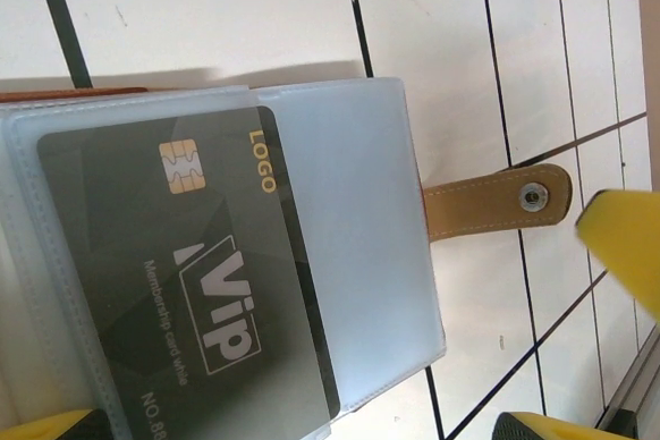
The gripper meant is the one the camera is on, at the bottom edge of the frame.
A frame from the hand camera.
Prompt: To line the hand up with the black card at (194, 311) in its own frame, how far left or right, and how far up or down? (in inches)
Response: 0.9 in to the left, 0.8 in up.

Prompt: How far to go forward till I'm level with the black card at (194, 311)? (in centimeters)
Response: Roughly 1.4 cm.

